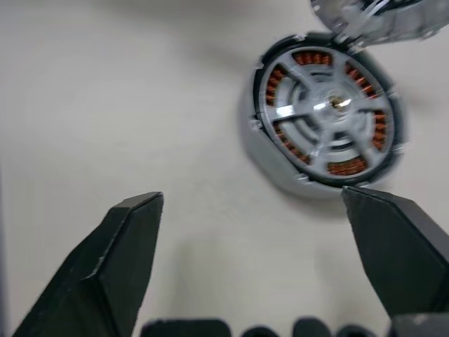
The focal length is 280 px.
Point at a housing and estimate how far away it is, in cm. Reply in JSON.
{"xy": [269, 164], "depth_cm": 14.8}
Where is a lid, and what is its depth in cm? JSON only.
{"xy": [365, 18], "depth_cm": 15.0}
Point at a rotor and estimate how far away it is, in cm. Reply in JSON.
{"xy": [323, 111], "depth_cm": 15.2}
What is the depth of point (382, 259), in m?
0.078
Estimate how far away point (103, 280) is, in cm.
5.8
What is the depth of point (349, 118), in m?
0.155
